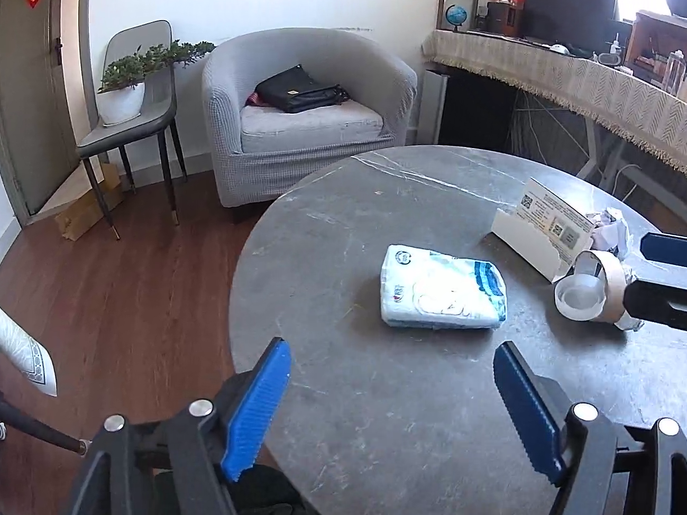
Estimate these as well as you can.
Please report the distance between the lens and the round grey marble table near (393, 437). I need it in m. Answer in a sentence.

The round grey marble table lies at roughly 0.138 meters from the camera.

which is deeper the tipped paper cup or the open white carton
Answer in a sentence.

Seen from the camera, of the tipped paper cup and the open white carton the further one is the open white carton.

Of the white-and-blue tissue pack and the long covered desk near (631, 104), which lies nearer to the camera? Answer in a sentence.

Comparing the white-and-blue tissue pack with the long covered desk, the nearer to the camera is the white-and-blue tissue pack.

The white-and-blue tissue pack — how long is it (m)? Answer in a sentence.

The estimated length of the white-and-blue tissue pack is 0.079 meters.

